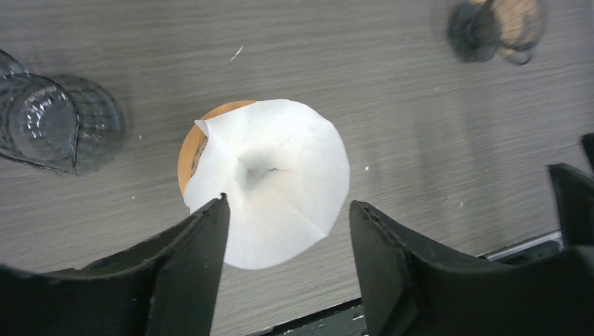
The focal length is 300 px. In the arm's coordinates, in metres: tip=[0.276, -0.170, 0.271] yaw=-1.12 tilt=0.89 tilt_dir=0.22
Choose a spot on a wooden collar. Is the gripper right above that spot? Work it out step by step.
Wooden collar: pixel (188, 150)
Spot straight below the gripper: (270, 195)
Gap right in the image: about -0.055 m
Gap up in the image: about 0.032 m
Image right, in the arm's axes = (cos(yaw), sin(yaw)) = (cos(-1.12), sin(-1.12)) = (0.436, -0.900)
Image up, in the arm's axes = (-sin(yaw), cos(yaw)) = (0.900, 0.436)
Move = gap right * image right + gap up * image up = -0.055 * (0.436, -0.900) + 0.032 * (0.900, 0.436) = (0.005, 0.063) m
Target = tip + move = (0.276, -0.170) + (0.005, 0.063) = (0.281, -0.107) m
Length of the move = sqrt(0.005^2 + 0.063^2) = 0.063 m
Lined up (within 0.02 m)? 0.063 >= 0.02, so no
